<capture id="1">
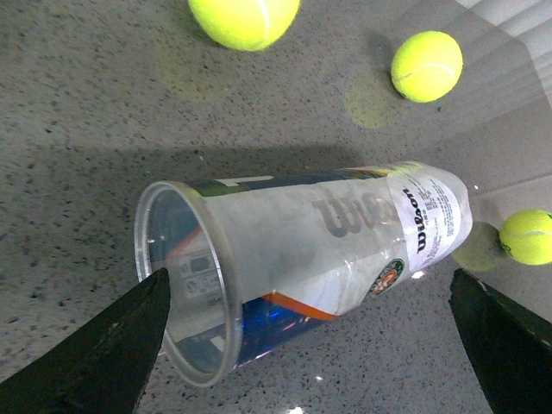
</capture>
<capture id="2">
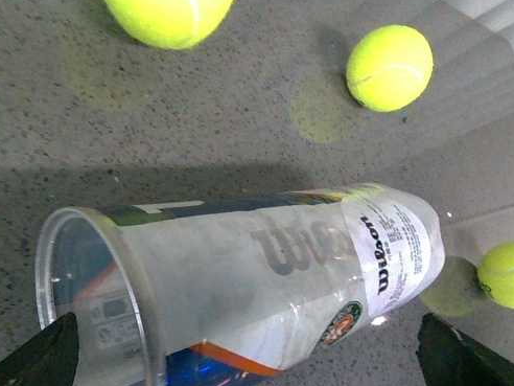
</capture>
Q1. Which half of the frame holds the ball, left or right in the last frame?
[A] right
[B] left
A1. A

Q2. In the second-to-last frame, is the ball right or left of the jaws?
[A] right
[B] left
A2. A

